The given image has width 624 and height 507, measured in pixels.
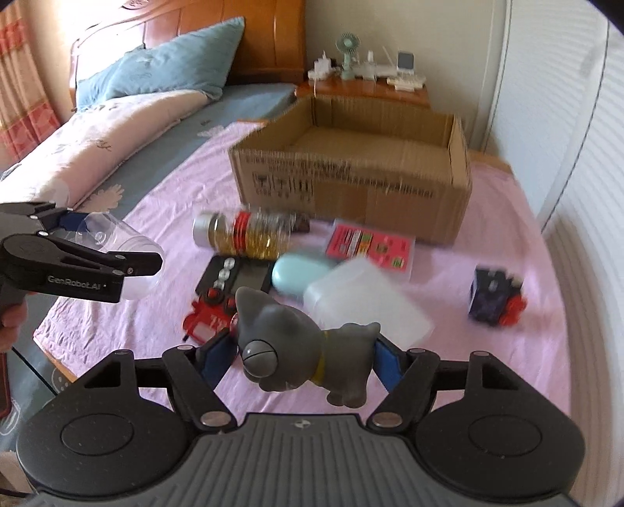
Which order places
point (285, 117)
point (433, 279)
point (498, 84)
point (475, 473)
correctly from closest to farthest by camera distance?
point (475, 473) → point (433, 279) → point (285, 117) → point (498, 84)

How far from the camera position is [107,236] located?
207 millimetres

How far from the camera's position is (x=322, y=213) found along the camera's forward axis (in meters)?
0.308

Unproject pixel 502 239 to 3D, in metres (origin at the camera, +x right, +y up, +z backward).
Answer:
(0.239, 0.034, -0.289)

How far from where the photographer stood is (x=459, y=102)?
1.036m

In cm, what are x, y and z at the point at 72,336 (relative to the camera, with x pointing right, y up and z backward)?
(-24.8, -7.3, -23.3)

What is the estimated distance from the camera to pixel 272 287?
0.264 metres

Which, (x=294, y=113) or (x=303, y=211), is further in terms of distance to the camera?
(x=294, y=113)

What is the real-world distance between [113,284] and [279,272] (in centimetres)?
14.2

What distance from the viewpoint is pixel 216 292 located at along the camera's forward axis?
228 millimetres

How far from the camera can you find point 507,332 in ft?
0.697

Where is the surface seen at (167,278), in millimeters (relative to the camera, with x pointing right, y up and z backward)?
(-143, -11, -283)

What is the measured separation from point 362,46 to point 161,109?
0.877 meters

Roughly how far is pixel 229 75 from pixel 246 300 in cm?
131.3

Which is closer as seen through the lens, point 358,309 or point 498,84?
point 358,309

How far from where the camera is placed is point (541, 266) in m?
0.254

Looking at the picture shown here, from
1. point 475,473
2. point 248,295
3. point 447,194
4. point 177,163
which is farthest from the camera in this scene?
point 177,163

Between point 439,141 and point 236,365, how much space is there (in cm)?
44.0

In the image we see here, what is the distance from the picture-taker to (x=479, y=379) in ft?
0.220

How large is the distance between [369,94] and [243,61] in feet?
1.936

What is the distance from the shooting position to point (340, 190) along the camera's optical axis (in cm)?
27.7

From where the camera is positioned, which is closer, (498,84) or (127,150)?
(127,150)

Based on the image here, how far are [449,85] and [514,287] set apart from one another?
4.133ft
